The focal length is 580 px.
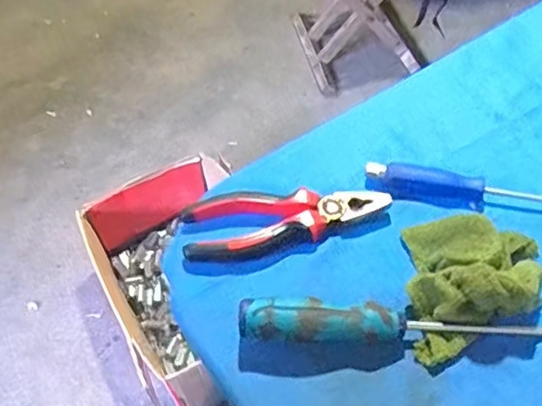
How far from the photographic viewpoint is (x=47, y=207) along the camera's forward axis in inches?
51.21

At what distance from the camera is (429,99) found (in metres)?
0.533

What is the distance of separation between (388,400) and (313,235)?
0.127 meters

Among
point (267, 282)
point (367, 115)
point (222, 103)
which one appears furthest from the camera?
point (222, 103)

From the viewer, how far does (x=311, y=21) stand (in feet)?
5.158

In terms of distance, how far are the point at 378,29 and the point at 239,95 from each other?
392 mm

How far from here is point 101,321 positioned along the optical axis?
3.651 ft

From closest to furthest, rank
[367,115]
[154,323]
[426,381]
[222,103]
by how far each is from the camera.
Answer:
[426,381], [367,115], [154,323], [222,103]

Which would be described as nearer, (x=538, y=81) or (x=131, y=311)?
(x=538, y=81)

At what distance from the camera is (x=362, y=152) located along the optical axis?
1.607 feet

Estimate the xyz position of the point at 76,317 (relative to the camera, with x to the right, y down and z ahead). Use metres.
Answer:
(-0.375, 0.220, 1.121)

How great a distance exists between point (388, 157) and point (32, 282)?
93.0 cm

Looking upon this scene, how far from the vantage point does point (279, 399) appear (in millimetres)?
375

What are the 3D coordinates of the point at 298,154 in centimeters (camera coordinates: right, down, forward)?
(2.3, -4.1, 49.0)

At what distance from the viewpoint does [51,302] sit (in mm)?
1144

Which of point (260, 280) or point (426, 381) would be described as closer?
point (426, 381)

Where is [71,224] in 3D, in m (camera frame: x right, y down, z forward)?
(-0.433, 0.046, 1.260)

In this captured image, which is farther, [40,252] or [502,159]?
[40,252]

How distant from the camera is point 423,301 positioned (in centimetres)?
39.6

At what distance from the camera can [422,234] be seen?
428mm

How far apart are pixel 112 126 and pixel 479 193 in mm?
1149

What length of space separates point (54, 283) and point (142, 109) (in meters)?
0.538

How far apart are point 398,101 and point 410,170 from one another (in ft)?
0.329
